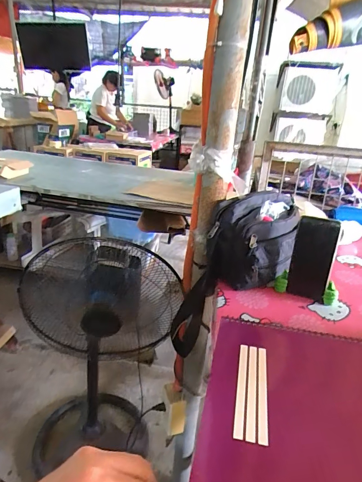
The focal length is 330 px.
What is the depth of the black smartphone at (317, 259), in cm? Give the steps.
Opposite edges: (321, 218), (303, 297)
Actual span across the view ≈ 16.0 cm
Span in pixels = √((321 − 303)² + (297 − 218)²) = 81 px
Distance from the camera = focal length × actual span / span in pixels = 330 × 16.0 / 81 = 65.2 cm
